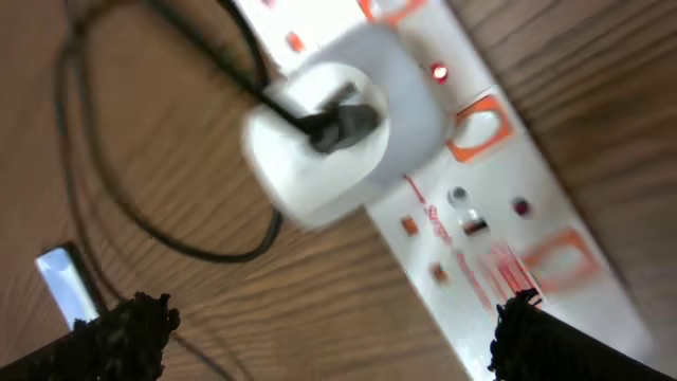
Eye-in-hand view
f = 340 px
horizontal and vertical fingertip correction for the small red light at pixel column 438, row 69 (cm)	3.5 to the right, 6.0 up
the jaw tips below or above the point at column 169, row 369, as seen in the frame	above
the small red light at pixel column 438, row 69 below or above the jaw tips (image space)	above
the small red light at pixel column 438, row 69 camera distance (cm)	11.7
